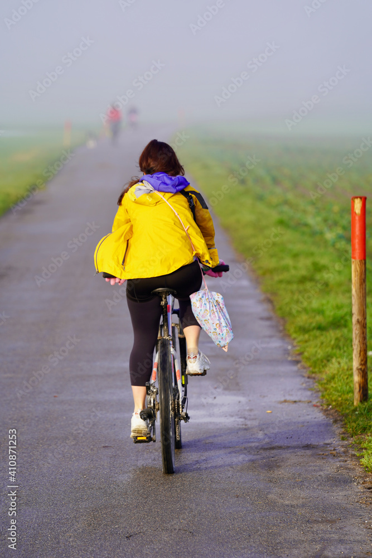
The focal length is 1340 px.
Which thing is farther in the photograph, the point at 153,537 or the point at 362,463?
the point at 362,463

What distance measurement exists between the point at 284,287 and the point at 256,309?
1893 mm

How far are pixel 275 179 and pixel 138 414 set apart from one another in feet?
192

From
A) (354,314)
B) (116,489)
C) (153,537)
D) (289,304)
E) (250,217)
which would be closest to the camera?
(153,537)

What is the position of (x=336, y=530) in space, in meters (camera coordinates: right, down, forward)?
(0.78, 1.30, 6.89)

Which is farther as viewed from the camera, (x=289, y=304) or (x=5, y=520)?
(x=289, y=304)

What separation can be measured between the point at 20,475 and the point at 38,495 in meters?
0.66

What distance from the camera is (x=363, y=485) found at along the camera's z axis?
7996mm

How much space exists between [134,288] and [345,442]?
2.13 metres

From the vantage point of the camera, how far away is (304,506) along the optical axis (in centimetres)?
750

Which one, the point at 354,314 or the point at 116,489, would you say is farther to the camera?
the point at 354,314

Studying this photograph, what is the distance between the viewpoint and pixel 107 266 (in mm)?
8297

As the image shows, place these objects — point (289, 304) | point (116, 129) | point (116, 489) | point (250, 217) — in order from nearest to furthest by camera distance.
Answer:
point (116, 489) < point (289, 304) < point (250, 217) < point (116, 129)

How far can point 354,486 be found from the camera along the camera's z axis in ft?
26.2

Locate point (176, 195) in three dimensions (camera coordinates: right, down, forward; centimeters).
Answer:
(-6, -54, 864)

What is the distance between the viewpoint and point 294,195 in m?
54.2

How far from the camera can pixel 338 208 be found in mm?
45250

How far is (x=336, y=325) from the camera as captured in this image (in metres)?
16.2

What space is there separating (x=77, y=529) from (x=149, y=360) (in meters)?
1.81

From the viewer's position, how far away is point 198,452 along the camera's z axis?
9430 mm

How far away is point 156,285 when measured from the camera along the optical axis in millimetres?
8328

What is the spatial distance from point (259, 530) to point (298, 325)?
30.2 ft

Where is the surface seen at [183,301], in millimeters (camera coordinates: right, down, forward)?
(-15, 147, 8891)
